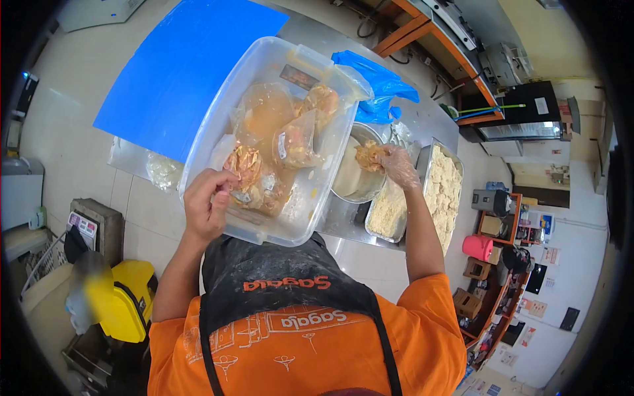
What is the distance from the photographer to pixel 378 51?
1.430m

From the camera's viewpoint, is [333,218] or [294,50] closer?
[294,50]

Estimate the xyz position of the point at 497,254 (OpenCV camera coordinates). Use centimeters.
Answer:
(260.2, 81.5, 188.9)

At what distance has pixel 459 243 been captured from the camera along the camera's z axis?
7.266 feet

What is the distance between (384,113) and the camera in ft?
2.339

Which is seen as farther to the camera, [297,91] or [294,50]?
[297,91]

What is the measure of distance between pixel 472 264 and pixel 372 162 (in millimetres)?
3079

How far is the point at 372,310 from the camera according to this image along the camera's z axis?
22.7 centimetres

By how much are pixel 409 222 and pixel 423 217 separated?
4.0 cm

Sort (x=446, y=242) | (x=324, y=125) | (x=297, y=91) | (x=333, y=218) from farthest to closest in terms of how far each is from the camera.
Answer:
(x=446, y=242)
(x=333, y=218)
(x=297, y=91)
(x=324, y=125)

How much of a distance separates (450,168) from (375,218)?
480 millimetres

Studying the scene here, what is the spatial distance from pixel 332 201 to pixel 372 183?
143mm

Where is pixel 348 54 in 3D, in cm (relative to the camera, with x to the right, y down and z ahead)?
(13.4, -53.2, 62.2)

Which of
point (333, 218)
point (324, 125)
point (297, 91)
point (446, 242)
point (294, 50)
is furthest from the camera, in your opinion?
point (446, 242)

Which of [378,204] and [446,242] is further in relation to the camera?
[446,242]

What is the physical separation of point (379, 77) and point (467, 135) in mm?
2178

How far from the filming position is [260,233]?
0.385 metres

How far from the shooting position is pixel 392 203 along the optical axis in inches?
28.46

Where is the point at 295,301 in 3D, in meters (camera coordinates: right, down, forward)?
(-0.018, 0.113, 0.198)

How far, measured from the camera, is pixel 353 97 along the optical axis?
408mm

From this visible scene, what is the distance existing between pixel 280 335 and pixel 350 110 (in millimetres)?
445

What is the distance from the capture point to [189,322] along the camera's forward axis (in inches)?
7.54

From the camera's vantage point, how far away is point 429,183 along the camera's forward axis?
2.377ft
